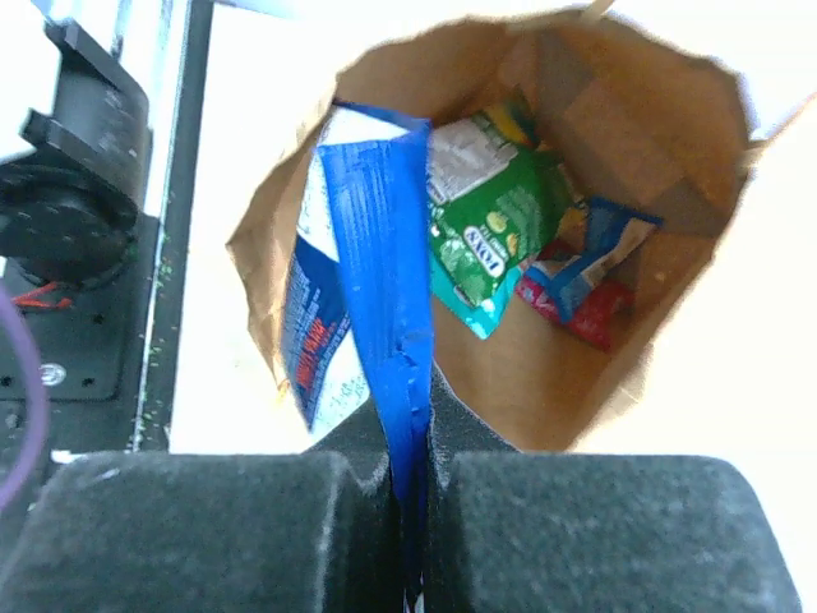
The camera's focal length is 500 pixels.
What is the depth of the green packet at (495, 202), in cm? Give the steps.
Physical span ~ 12.1 cm
Edge pixels: (447, 125), (528, 255)
Span in pixels = sqrt((528 - 447)**2 + (255 - 125)**2) = 153 px
Depth = focal length * physical span / span in pixels = 500 * 12.1 / 153 = 39.5 cm
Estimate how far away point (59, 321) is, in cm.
30.4
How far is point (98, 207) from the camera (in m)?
0.229
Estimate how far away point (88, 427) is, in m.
0.294
